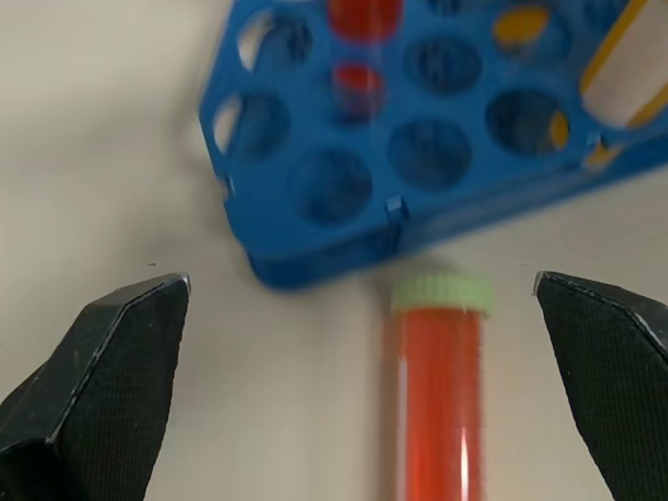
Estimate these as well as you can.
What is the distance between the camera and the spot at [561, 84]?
17.8 centimetres.
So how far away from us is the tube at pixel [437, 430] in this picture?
16.0 centimetres.
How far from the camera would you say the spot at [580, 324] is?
8.7 centimetres.
